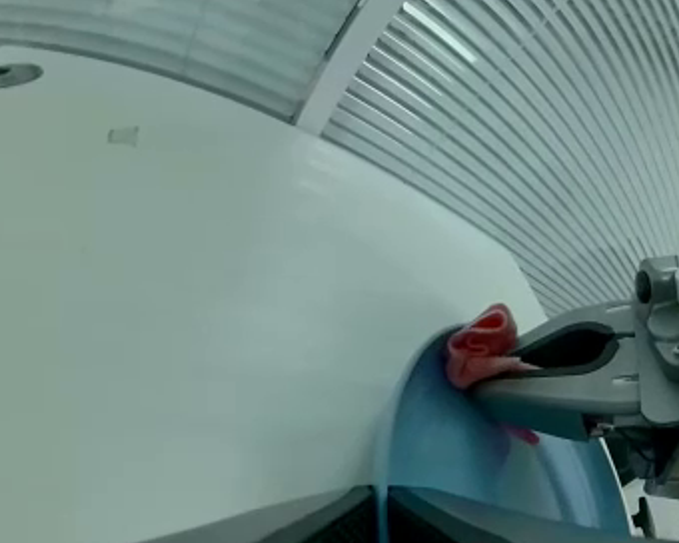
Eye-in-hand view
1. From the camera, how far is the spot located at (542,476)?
162 millimetres.
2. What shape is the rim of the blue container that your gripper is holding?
The rim is curved and rounded.
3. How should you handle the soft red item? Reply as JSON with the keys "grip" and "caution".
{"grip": "pinch a fold firmly between the fingers", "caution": "lift it clear of the rim so it doesn't snag"}
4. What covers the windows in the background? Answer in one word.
Blinds
